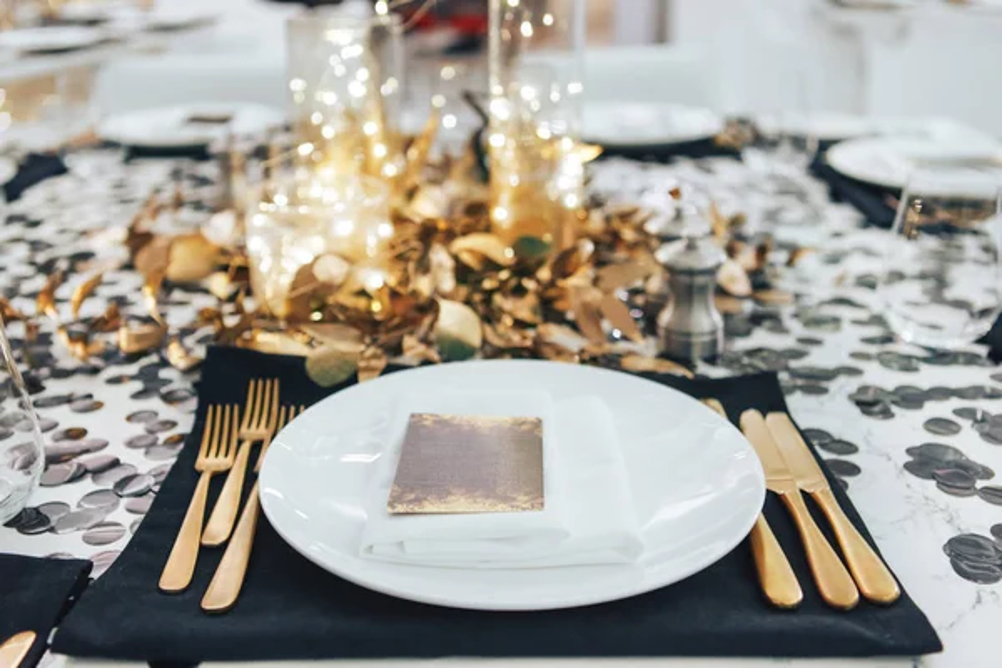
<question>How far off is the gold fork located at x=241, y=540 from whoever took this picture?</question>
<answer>~0.835m</answer>
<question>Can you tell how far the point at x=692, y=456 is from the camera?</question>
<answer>~0.882m</answer>
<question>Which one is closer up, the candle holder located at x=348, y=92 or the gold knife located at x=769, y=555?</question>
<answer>The gold knife</answer>
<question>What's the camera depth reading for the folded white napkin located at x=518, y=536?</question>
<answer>~0.783m</answer>
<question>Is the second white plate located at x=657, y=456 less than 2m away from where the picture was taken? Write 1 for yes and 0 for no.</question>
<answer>1</answer>
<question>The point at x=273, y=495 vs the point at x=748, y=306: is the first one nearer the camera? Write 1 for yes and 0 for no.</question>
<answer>1</answer>
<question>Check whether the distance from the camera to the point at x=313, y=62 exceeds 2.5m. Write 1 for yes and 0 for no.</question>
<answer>0</answer>
